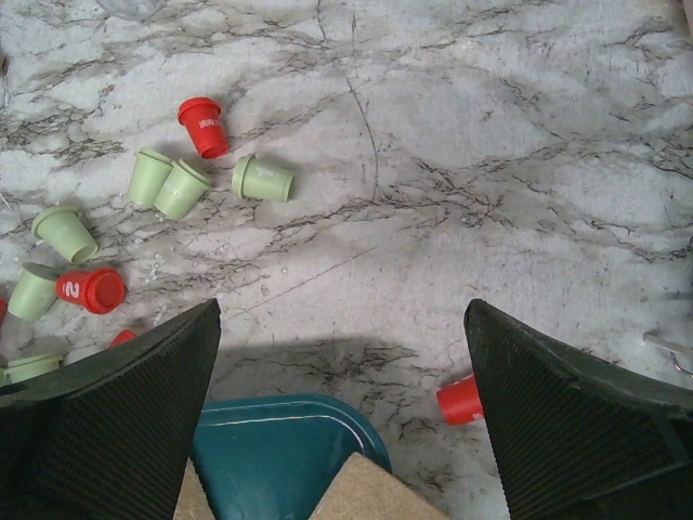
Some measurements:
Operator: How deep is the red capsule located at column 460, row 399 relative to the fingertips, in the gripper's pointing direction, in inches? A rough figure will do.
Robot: Around 1 in to go.
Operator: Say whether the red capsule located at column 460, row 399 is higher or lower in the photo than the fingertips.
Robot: The red capsule located at column 460, row 399 is lower in the photo.
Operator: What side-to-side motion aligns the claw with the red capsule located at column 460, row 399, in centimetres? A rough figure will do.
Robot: Something like 8 cm to the right.
